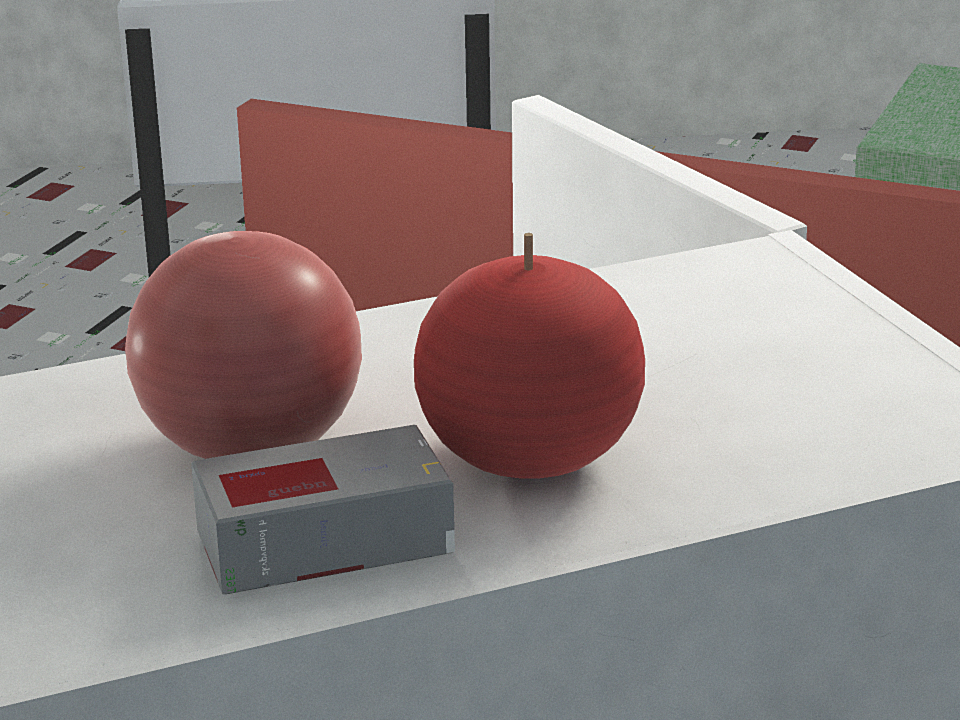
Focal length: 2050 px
### Depth estimate for the ball at <243, 345>, please. [cm] Return JSON.
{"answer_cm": 54.9}

### Depth estimate for the box at <322, 508>, please. [cm] Return JSON.
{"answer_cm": 52.6}

### Depth estimate for the spot at <167, 283>, please. [cm] Return JSON.
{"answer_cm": 56.1}

### Depth estimate for the spot at <315, 246>, please. [cm] Return JSON.
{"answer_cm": 138.7}

### Depth estimate for the spot at <72, 675>, please. [cm] Return JSON.
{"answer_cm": 49.8}

### Depth estimate for the spot at <385, 435>, please. [cm] Return JSON.
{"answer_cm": 55.7}

